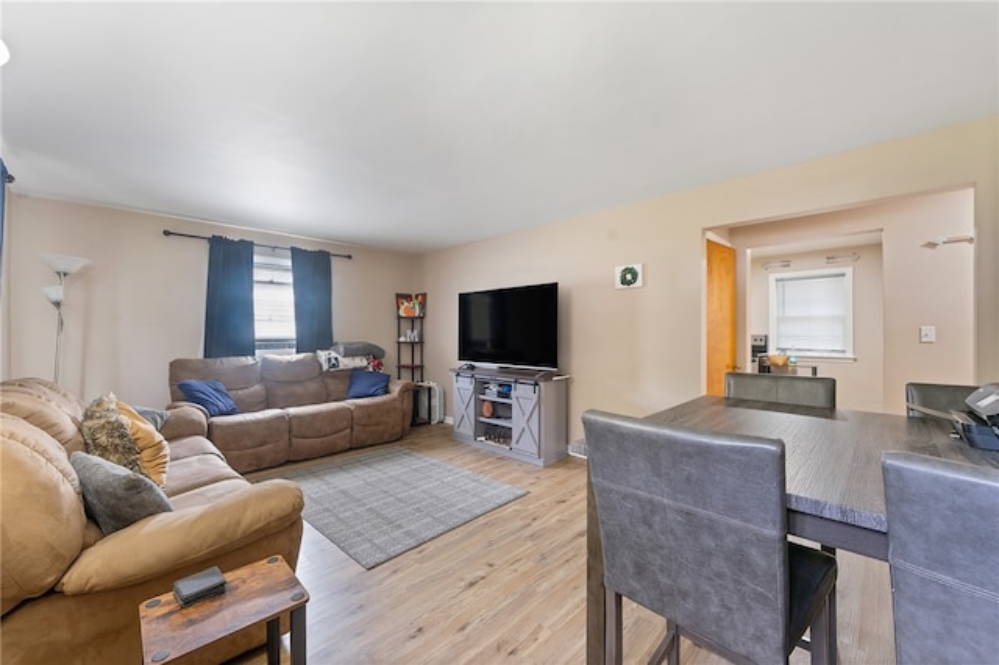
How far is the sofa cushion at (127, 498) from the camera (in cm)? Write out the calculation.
Edge pixels: (76, 451), (108, 535)
Actual span ≈ 31.5 cm
Span in the image = √((108 − 76)² + (535 − 451)²) = 90 px
Focal length ≈ 390 px
Distance = focal length × actual span ÷ span in the image = 390 × 31.5 ÷ 90 = 136.5 cm
